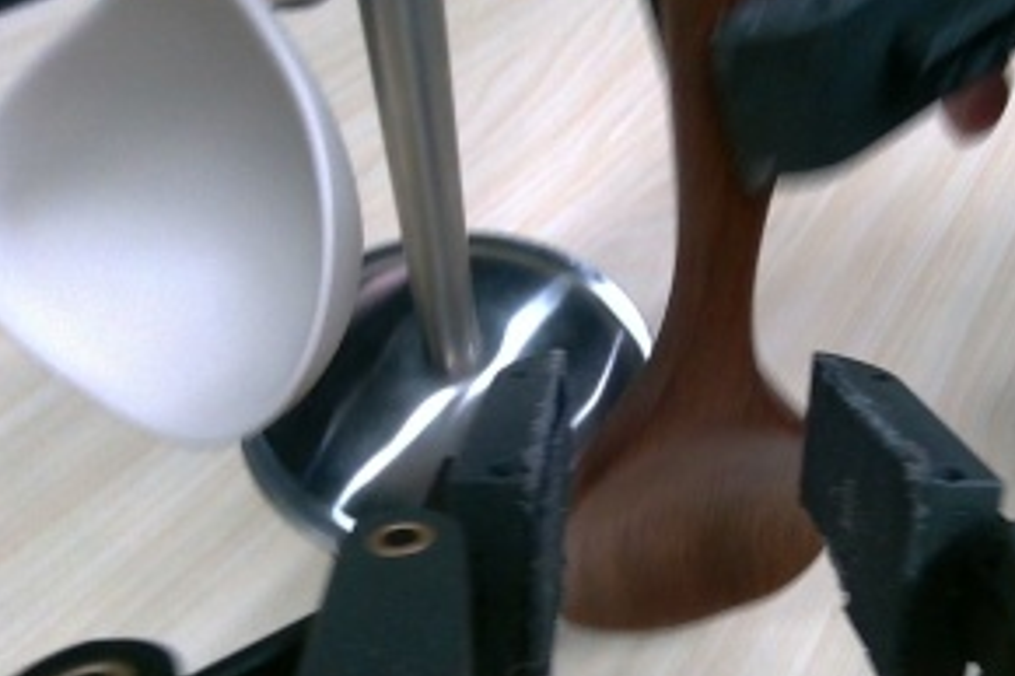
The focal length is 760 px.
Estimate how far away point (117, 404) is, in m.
0.147
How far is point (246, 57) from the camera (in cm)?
12.7
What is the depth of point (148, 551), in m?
0.229
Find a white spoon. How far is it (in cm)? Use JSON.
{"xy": [162, 204], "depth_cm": 14.6}
